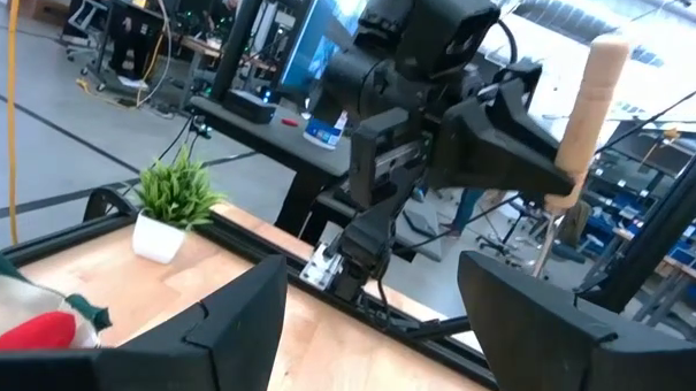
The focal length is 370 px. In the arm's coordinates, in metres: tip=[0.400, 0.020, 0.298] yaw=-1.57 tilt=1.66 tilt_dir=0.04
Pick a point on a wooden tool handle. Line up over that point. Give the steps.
Wooden tool handle: at (610, 46)
Where the gripper would land: below the picture
Error right in the picture ~ 0.075 m
Error up in the picture ~ 0.080 m
Picture right, in the arm's axes = (cos(yaw), sin(yaw)) = (cos(-1.57), sin(-1.57)) = (0.001, -1.000)
Picture up, in the arm's axes = (-sin(yaw), cos(yaw)) = (1.000, 0.001)
Move = error right * picture right + error up * picture up = 0.075 * (0.001, -1.000) + 0.080 * (1.000, 0.001) = (0.080, -0.075) m
Goal = tip + move = (0.400, 0.020) + (0.080, -0.075) = (0.480, -0.055) m
Distance to move = sqrt(0.080**2 + (-0.075)**2) = 0.110 m
Lined up already (within 0.02 m)? 0.110 >= 0.02, so no
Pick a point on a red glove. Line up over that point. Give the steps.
Red glove: at (47, 332)
Where the gripper would land: below the picture
Error right in the picture ~ -0.126 m
Error up in the picture ~ 0.087 m
Picture right, in the arm's axes = (cos(yaw), sin(yaw)) = (cos(-1.57), sin(-1.57)) = (0.001, -1.000)
Picture up, in the arm's axes = (-sin(yaw), cos(yaw)) = (1.000, 0.001)
Move = error right * picture right + error up * picture up = -0.126 * (0.001, -1.000) + 0.087 * (1.000, 0.001) = (0.087, 0.126) m
Goal = tip + move = (0.400, 0.020) + (0.087, 0.126) = (0.487, 0.146) m
Distance to move = sqrt(0.087**2 + 0.126**2) = 0.153 m
Lined up already (within 0.02 m)? 0.153 >= 0.02, so no
